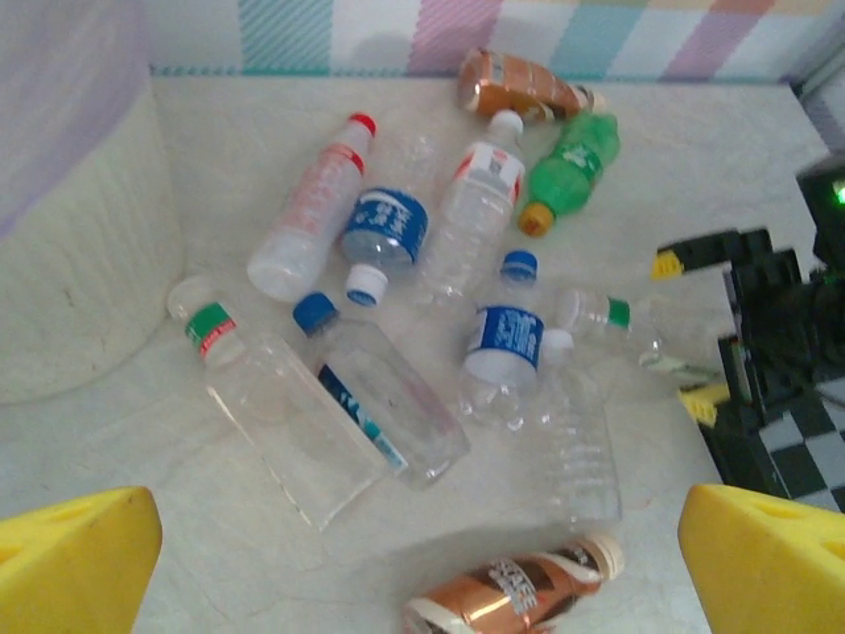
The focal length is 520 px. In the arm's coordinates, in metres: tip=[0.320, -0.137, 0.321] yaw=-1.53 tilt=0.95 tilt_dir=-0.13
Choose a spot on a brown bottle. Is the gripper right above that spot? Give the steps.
Brown bottle: at (515, 595)
Spot straight below the gripper: (316, 567)
Error right in the image ~ 0.119 m
Error up in the image ~ -0.018 m
Image right, in the arm's axes = (cos(yaw), sin(yaw)) = (cos(-1.53), sin(-1.53)) = (0.041, -0.999)
Image up, in the arm's axes = (-sin(yaw), cos(yaw)) = (0.999, 0.041)
Move = error right * image right + error up * image up = 0.119 * (0.041, -0.999) + (-0.018) * (0.999, 0.041) = (-0.013, -0.120) m
New position = tip + move = (0.320, -0.137) + (-0.013, -0.120) = (0.307, -0.257) m
Distance to move = sqrt((-0.013)**2 + (-0.120)**2) = 0.121 m
Lined up (within 0.02 m)? 0.121 >= 0.02, so no
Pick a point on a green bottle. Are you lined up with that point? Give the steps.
Green bottle: at (568, 165)
Spot straight below the gripper: (316, 567)
Error right in the image ~ 0.199 m
Error up in the image ~ 0.330 m
Image right, in the arm's axes = (cos(yaw), sin(yaw)) = (cos(-1.53), sin(-1.53)) = (0.041, -0.999)
Image up, in the arm's axes = (-sin(yaw), cos(yaw)) = (0.999, 0.041)
Move = error right * image right + error up * image up = 0.199 * (0.041, -0.999) + 0.330 * (0.999, 0.041) = (0.338, -0.185) m
New position = tip + move = (0.320, -0.137) + (0.338, -0.185) = (0.658, -0.322) m
Distance to move = sqrt(0.338**2 + (-0.185)**2) = 0.385 m
Lined up (within 0.02 m)? 0.385 >= 0.02, so no
